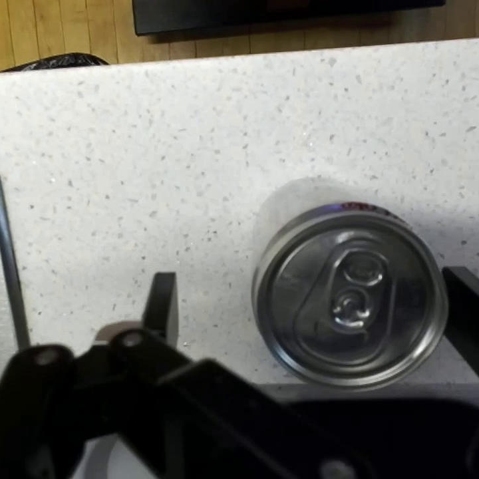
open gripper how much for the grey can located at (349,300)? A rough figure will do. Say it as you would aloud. Six centimetres.
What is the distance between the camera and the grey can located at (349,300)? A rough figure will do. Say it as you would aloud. Fourteen centimetres.
